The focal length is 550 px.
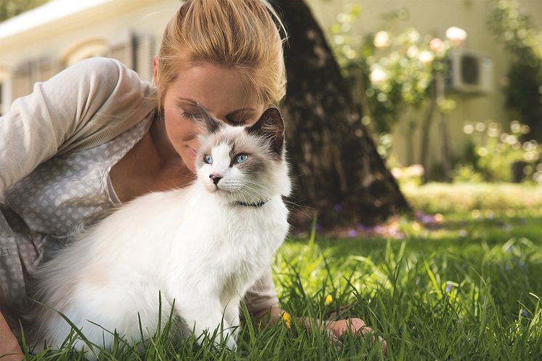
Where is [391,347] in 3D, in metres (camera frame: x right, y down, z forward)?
(0.32, 0.45, 1.48)

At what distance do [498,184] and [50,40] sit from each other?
27.8 feet

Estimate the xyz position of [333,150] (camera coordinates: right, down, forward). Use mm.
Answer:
(542, -257, 4734)

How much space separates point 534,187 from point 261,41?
9.11 m

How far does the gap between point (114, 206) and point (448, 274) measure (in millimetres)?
1574

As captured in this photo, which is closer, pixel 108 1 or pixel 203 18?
pixel 203 18

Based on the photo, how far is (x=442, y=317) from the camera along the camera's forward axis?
1758 millimetres

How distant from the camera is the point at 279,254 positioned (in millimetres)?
2900

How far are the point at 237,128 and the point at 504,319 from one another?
1149 millimetres

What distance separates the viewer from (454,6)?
38.3ft

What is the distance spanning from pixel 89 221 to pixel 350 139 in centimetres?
329

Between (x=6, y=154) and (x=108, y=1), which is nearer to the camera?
(x=6, y=154)

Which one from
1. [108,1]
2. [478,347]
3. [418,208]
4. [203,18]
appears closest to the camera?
[478,347]

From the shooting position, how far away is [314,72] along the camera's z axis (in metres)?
4.66

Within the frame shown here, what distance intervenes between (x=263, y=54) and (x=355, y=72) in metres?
7.27

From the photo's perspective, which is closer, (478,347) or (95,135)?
(478,347)

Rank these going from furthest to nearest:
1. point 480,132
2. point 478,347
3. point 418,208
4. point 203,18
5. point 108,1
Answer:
point 480,132 → point 108,1 → point 418,208 → point 203,18 → point 478,347

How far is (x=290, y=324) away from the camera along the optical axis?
1.76 m

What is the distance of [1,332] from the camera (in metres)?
1.45

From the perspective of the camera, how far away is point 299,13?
15.0 feet

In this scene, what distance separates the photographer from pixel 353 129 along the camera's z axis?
16.1ft

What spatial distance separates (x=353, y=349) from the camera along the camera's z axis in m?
1.43

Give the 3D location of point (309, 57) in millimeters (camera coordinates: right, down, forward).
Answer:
(322, -1043, 4637)
